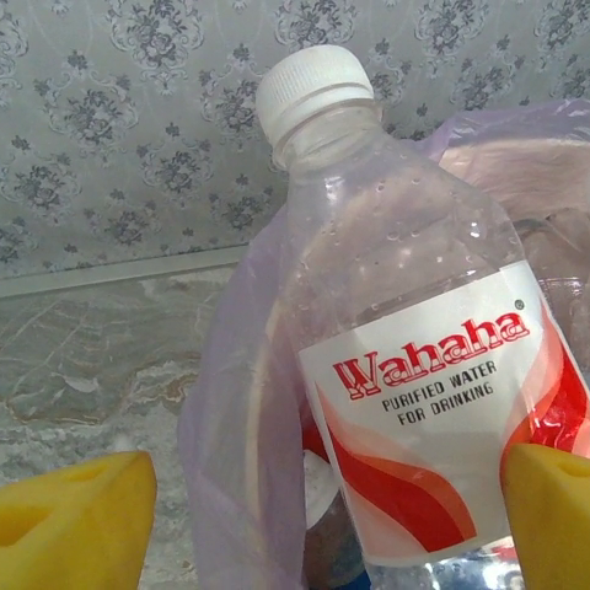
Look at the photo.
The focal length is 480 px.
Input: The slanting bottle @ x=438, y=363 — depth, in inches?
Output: Estimated at 3.8 in.
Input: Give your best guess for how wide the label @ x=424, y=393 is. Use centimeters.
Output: I'd estimate 5.6 cm.
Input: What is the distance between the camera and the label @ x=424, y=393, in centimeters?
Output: Its depth is about 9.7 cm.
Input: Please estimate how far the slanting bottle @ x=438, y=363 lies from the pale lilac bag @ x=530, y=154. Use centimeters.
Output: My estimate is 12.3 cm.
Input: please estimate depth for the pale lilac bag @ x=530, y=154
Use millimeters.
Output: Roughly 182 mm.
